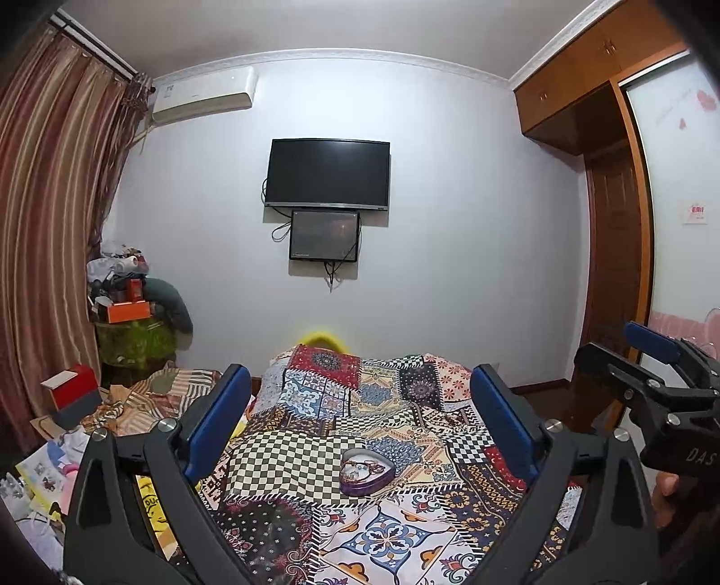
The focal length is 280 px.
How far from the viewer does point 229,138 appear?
4.940 feet

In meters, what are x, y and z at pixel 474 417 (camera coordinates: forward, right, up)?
(0.734, 0.348, -0.391)

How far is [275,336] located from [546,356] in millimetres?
2083

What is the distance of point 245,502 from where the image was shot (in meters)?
0.321

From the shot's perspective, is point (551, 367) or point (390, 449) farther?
point (551, 367)

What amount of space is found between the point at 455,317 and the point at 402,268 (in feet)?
1.601

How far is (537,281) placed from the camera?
175.8 cm

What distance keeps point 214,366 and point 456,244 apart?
5.917 ft

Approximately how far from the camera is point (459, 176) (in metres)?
1.636

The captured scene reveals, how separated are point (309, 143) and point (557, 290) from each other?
6.837 feet

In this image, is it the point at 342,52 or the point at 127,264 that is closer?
the point at 127,264

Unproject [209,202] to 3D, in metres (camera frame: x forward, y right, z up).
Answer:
(1.543, -0.980, 0.569)

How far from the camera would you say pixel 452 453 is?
1.538 ft

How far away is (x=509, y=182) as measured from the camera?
1662 millimetres

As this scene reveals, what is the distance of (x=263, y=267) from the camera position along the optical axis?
1.618 metres

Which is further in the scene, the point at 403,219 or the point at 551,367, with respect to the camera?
the point at 551,367

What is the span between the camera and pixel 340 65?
1493mm

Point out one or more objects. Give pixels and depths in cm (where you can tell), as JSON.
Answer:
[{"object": "wooden wardrobe", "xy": [621, 225]}, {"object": "purple heart-shaped jewelry box", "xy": [367, 471], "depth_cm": 41.5}, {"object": "TV", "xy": [327, 173], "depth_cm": 151.6}, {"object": "patchwork bedspread", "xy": [315, 455], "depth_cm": 46.6}]
